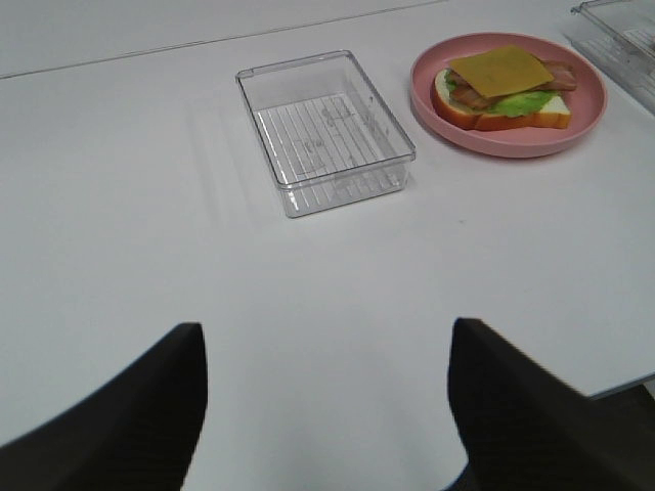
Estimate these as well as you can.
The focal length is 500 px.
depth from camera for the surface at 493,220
approx. 18.5 in
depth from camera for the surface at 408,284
approx. 16.7 in
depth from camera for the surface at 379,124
approx. 20.9 in
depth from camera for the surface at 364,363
approx. 14.9 in
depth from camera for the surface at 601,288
approx. 16.5 in
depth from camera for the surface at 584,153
approx. 20.7 in
